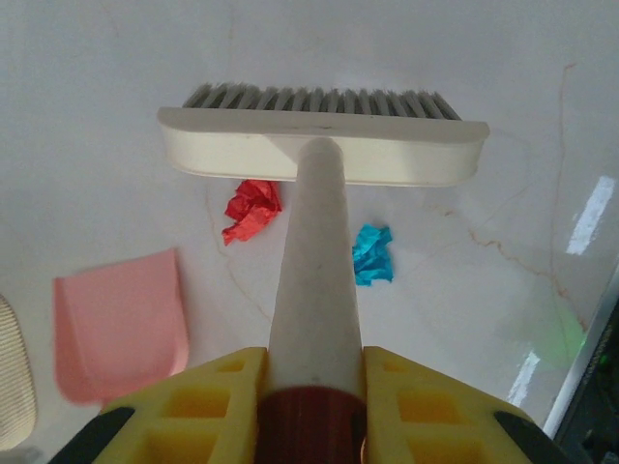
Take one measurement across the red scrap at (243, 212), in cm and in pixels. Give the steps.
Actual span ≈ 4.3 cm
Opposite edges: (225, 210), (276, 216)
Apparent span = √((276 - 225)² + (216 - 210)²) = 51 px
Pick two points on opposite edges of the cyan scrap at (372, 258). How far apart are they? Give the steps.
Actual span ≈ 4.3 cm
Opposite edges: (371, 224), (374, 280)
Apparent span = √((374 - 371)² + (280 - 224)²) = 56 px
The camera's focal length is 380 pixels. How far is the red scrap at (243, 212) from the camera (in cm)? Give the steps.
Depth = focal length × actual span / apparent span = 380 × 4.3 / 51 = 32.0 cm
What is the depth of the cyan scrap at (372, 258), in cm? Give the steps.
Depth = focal length × actual span / apparent span = 380 × 4.3 / 56 = 29.2 cm
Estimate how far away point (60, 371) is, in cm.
41.8
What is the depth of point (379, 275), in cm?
28.7
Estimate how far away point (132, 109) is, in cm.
35.5
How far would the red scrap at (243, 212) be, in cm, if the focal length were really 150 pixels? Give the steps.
Depth = focal length × actual span / apparent span = 150 × 4.3 / 51 = 12.6 cm
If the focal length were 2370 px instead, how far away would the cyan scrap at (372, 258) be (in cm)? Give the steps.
Depth = focal length × actual span / apparent span = 2370 × 4.3 / 56 = 182.0 cm
